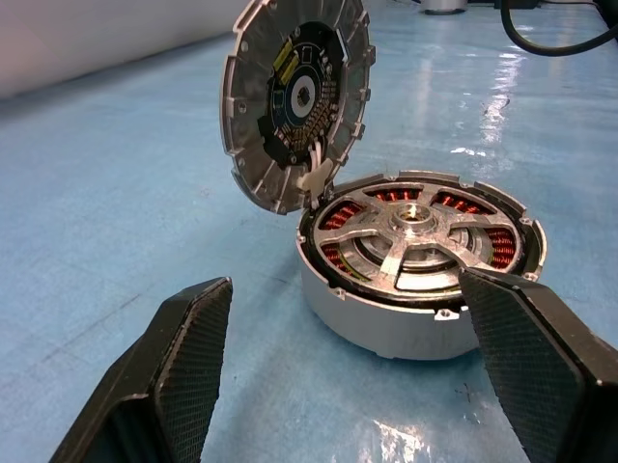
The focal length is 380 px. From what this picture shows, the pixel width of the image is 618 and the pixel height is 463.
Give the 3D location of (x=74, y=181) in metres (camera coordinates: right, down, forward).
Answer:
(-0.175, -0.041, 0.276)

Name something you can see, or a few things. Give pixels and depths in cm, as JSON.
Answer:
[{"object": "spoked rotor", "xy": [412, 228], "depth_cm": 15.5}]

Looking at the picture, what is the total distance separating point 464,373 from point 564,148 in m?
0.219

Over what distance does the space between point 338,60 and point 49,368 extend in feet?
0.556

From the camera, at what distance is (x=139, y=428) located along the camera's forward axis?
61 millimetres

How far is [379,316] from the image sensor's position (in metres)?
0.128

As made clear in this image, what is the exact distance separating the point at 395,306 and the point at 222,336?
60mm

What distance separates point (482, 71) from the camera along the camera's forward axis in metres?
0.442

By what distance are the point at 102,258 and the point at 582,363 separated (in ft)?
0.678

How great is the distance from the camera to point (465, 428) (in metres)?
0.124

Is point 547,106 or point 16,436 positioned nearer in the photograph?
point 16,436

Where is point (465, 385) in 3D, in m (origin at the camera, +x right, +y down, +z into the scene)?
(0.055, 0.053, 0.136)

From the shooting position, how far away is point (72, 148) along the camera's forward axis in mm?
333

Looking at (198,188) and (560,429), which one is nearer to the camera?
(560,429)

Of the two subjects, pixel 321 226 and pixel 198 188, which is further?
pixel 198 188

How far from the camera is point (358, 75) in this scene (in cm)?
16.9

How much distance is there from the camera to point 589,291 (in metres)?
0.164

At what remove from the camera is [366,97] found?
177mm
